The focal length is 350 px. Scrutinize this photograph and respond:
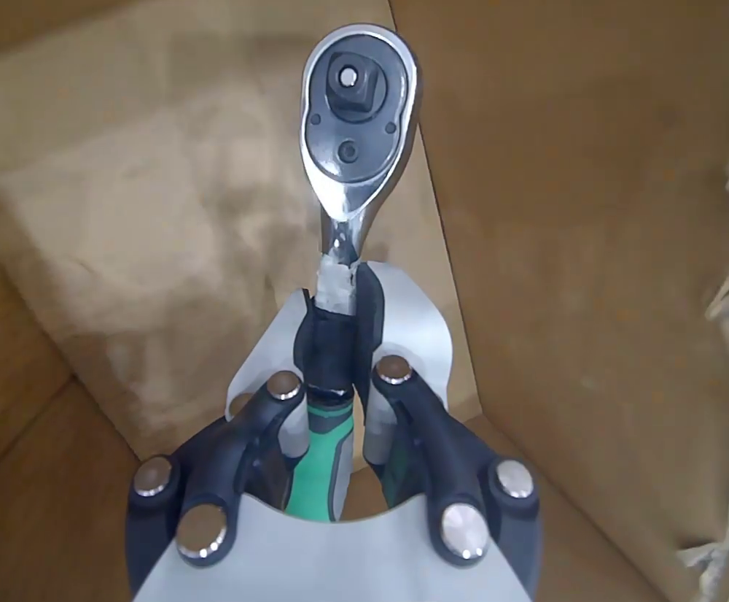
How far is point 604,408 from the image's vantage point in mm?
143

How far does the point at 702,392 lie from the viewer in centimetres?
10.0

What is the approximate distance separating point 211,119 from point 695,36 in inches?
6.65

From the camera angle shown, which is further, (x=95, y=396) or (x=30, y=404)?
(x=95, y=396)

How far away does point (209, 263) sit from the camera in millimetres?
178

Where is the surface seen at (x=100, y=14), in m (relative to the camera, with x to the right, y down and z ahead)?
(-0.110, -0.118, 0.125)

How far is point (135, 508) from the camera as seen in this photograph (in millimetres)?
66

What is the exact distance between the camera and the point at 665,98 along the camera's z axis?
76 millimetres

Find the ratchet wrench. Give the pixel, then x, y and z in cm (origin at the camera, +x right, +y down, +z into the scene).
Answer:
(356, 116), at (-0.2, -5.1, 9.6)

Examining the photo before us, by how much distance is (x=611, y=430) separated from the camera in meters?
0.144

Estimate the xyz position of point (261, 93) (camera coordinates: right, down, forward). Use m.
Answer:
(-0.049, -0.096, 0.155)

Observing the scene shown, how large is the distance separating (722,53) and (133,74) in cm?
19.7

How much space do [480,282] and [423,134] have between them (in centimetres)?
8.7

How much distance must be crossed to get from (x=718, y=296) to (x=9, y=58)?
0.854 feet

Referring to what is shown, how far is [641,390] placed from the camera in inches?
4.79

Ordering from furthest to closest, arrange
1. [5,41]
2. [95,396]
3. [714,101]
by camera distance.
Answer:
[95,396] → [5,41] → [714,101]

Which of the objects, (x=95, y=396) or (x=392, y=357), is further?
(x=95, y=396)

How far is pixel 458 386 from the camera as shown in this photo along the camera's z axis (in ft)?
0.826
